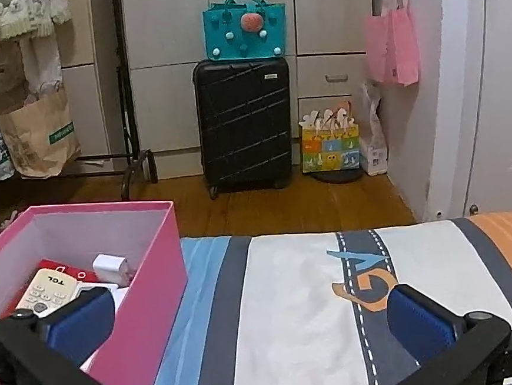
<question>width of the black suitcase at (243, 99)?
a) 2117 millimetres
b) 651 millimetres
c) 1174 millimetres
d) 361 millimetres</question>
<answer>d</answer>
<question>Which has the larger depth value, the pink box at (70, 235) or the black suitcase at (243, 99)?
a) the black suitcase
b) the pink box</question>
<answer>a</answer>
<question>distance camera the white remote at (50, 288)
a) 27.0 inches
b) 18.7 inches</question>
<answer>b</answer>
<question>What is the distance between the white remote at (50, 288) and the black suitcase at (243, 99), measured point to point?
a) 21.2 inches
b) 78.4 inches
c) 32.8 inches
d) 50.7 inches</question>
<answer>d</answer>
